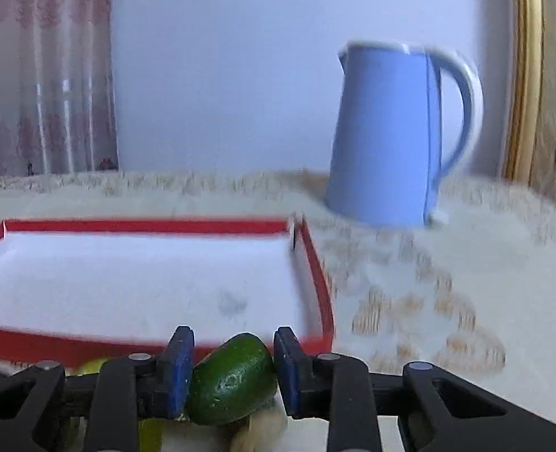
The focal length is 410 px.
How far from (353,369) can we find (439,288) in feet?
1.02

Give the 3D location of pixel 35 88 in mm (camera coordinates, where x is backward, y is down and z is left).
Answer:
(-1080, -427, 725)

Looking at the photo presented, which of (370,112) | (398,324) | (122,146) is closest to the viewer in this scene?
(398,324)

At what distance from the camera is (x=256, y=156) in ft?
4.04

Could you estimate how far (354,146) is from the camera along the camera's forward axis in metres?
0.52

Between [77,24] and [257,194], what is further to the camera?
[77,24]

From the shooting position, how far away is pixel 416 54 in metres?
0.46

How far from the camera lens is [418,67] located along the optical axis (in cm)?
46.2

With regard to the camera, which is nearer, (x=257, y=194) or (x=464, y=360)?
(x=464, y=360)

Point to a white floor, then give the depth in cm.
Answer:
[115,283], 34.2 cm

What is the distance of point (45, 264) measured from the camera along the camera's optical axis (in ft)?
1.19

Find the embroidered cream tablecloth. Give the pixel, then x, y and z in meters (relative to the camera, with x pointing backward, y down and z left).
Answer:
[491, 301], at (-0.352, 0.068, -0.200)

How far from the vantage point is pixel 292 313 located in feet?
1.05

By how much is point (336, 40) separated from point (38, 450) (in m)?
1.14

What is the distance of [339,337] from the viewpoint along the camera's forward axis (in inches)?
11.76

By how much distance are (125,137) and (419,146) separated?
1.12 metres

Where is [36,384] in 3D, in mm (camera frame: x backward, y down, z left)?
(-73, 33, 49)

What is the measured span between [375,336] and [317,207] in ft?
0.94

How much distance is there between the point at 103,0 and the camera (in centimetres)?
118.9
